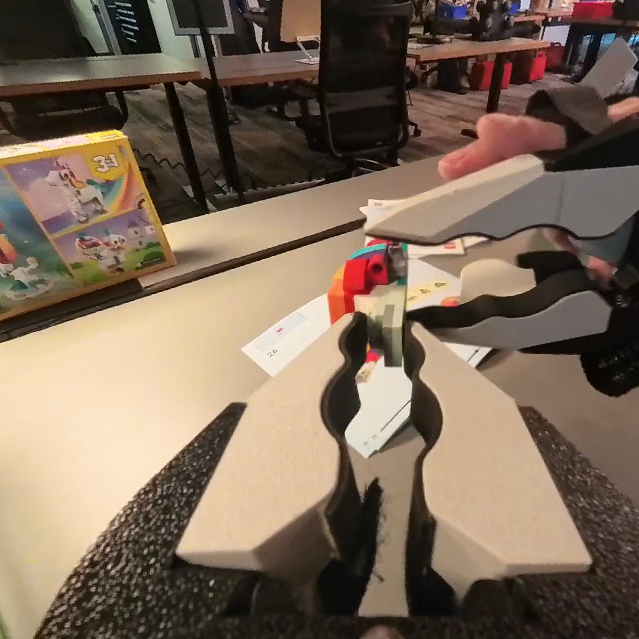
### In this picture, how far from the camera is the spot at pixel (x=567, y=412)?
~0.300 m.

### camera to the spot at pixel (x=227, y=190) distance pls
~2.909 m.

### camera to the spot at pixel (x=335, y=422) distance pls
~0.095 m.

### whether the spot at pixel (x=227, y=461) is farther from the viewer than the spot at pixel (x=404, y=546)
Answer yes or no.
No.

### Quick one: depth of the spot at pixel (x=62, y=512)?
~0.286 m.

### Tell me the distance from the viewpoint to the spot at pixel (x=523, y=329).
~0.169 m.

